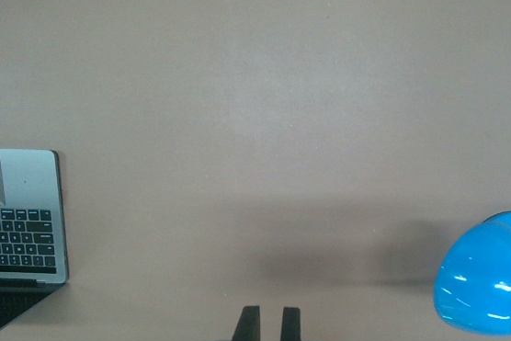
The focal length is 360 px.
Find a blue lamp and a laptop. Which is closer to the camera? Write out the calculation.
Blue lamp: at (494, 286), depth ≈ 31.4 cm
Laptop: at (33, 255), depth ≈ 55.4 cm
Depths: 31.4 < 55.4
Closer to the camera: blue lamp
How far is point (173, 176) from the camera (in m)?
0.538
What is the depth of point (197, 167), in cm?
53.5
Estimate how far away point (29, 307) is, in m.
0.494
